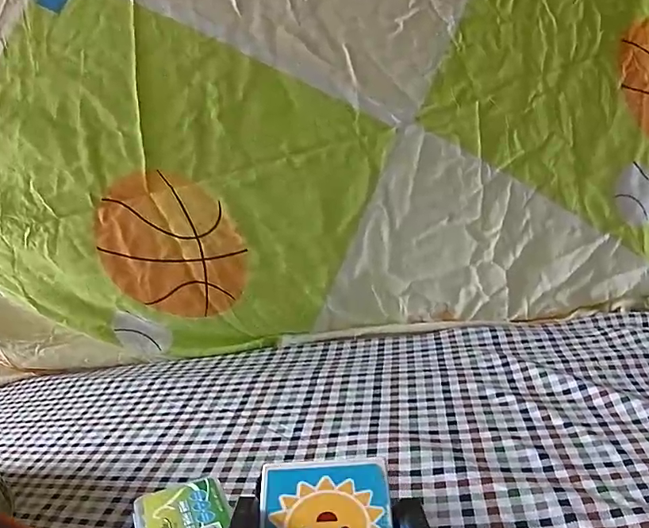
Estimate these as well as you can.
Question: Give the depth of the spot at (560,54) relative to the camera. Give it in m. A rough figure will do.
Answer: 0.42 m.

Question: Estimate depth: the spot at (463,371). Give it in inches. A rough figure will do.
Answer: 15 in.

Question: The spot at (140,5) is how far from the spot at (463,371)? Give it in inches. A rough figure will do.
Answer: 18 in.

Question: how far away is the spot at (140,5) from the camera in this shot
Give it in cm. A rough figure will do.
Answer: 42 cm.

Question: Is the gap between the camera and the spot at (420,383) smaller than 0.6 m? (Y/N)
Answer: Y.

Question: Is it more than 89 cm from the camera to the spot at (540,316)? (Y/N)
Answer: N.

